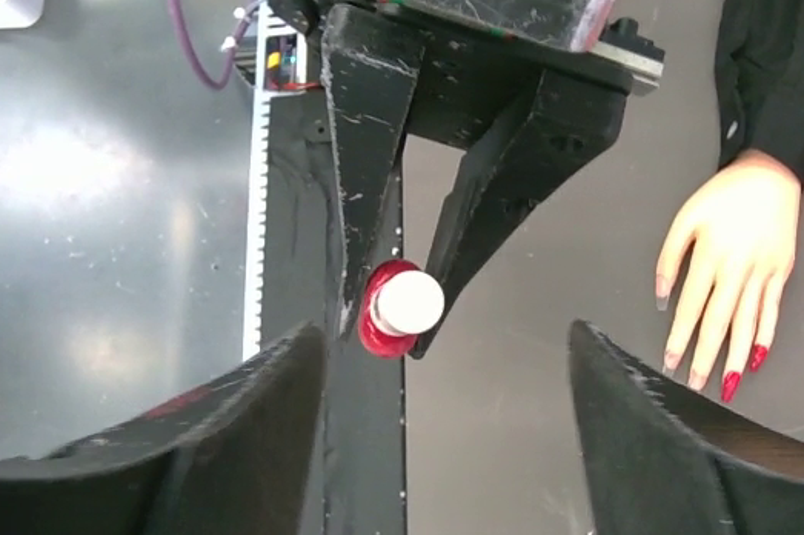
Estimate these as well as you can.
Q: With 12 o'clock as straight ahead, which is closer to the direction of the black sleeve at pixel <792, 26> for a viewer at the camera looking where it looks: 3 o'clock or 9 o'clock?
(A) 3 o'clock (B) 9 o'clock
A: A
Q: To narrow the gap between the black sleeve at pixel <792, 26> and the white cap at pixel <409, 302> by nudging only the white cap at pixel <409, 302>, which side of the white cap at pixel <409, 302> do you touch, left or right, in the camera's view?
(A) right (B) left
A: B
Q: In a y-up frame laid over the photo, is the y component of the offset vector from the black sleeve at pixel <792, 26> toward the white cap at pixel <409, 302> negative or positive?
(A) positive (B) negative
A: B
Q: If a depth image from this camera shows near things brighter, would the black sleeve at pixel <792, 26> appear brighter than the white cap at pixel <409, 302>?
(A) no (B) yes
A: A
